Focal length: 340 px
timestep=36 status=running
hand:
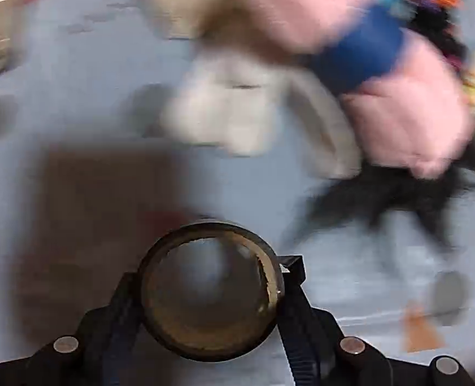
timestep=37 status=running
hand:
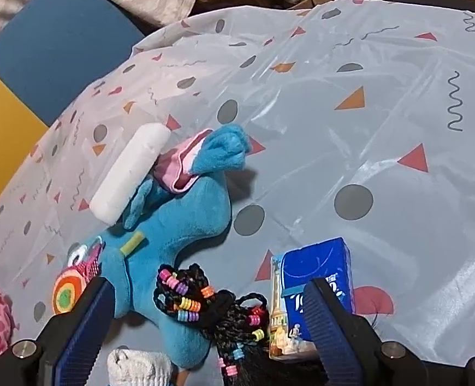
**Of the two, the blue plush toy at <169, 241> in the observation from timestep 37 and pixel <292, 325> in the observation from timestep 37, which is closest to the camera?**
Pixel <292, 325> in the observation from timestep 37.

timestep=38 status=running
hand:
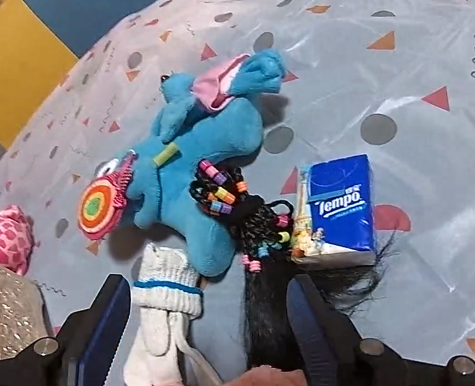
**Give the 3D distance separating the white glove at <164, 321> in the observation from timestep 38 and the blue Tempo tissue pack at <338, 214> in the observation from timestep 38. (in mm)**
About 137 mm.

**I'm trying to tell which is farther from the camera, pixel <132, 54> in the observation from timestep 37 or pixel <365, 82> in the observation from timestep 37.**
Pixel <132, 54> in the observation from timestep 37.

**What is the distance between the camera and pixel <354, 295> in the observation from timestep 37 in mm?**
About 202 mm.

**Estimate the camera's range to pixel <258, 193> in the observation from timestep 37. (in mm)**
About 303 mm.

